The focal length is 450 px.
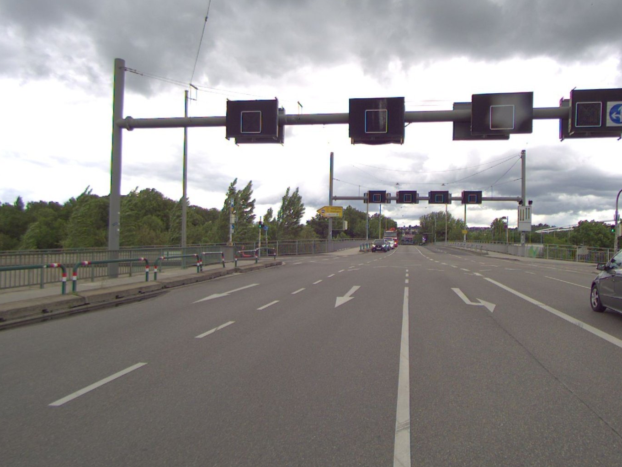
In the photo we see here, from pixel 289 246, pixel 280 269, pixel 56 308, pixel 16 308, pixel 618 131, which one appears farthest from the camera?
pixel 289 246

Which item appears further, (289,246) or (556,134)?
(289,246)

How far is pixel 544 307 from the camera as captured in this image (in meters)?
10.0

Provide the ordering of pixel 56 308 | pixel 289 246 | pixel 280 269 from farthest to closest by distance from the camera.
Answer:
1. pixel 289 246
2. pixel 280 269
3. pixel 56 308

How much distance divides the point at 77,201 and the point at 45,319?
42.5 meters

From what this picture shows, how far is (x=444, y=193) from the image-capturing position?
4510cm

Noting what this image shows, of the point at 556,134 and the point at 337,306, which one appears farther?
the point at 556,134

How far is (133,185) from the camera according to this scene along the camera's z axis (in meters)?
47.4

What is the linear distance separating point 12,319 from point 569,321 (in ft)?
34.4

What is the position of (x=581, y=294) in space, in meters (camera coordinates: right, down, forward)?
(7.97, 1.73, 12.96)

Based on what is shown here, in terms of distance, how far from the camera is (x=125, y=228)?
152 ft

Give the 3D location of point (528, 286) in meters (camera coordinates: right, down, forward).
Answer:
(7.35, 1.70, 14.87)

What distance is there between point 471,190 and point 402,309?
38103mm

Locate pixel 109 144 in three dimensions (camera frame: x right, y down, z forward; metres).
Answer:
(-7.37, -3.13, 16.86)

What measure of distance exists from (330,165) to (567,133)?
34.6 m

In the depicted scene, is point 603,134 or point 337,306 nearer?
point 337,306

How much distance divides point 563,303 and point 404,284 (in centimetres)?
500

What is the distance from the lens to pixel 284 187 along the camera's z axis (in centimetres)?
4272

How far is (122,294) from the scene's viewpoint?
12.0 metres

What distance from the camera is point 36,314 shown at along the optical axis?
365 inches

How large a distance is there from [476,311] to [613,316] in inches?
114

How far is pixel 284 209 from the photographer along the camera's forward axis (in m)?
43.2

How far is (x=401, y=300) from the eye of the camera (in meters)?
11.1
